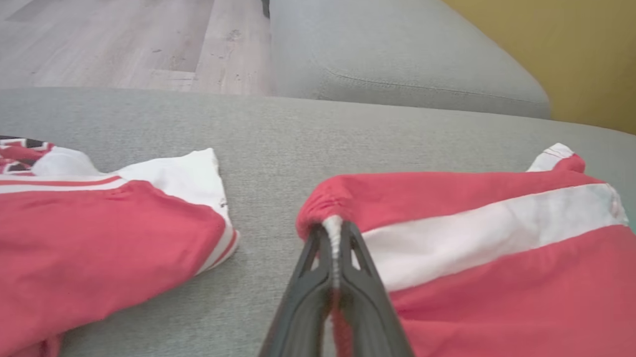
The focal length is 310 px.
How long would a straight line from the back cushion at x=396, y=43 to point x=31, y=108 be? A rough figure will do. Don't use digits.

fifty-seven centimetres

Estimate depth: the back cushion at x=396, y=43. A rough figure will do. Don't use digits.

sixty-two centimetres

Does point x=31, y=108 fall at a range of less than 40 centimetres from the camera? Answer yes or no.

yes

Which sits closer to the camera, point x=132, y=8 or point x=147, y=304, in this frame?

point x=147, y=304

